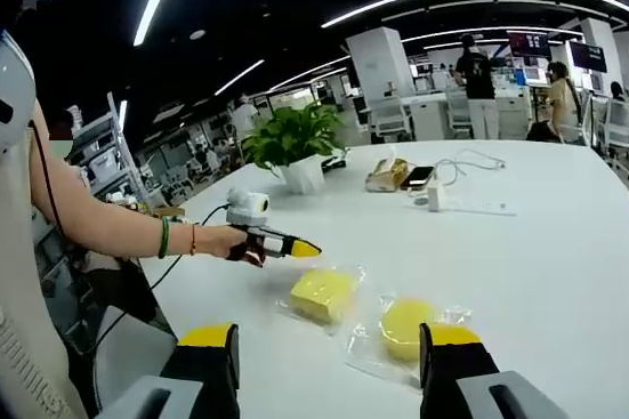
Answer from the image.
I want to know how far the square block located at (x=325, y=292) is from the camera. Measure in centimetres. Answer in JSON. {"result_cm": 36.7}
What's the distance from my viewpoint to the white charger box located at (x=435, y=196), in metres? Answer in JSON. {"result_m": 0.516}
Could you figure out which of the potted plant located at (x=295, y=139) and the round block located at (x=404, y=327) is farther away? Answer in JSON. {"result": "potted plant"}
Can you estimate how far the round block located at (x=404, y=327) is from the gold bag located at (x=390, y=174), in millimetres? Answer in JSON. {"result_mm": 487}
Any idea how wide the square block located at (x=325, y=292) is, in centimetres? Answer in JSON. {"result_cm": 10.6}
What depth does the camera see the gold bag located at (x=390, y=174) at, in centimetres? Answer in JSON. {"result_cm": 66.8}
